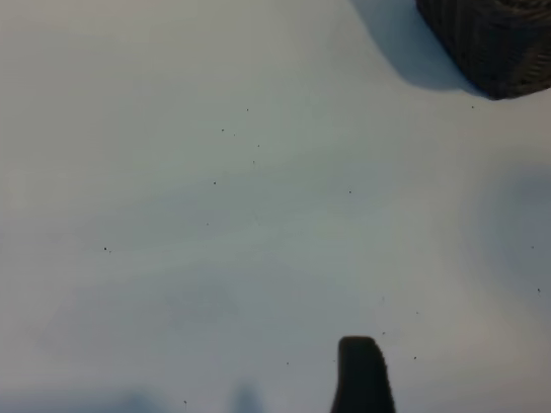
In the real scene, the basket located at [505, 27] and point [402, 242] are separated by 14.1 centimetres, point to point.
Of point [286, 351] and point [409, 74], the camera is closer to point [286, 351].
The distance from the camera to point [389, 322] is 29.7 centimetres.
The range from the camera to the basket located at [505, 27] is 31.1 centimetres.
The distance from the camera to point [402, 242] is 32.1 centimetres.
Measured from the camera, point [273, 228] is 32.5 centimetres away.
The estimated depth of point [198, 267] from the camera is 31.3 centimetres.
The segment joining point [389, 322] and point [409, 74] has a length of 19.0 centimetres.
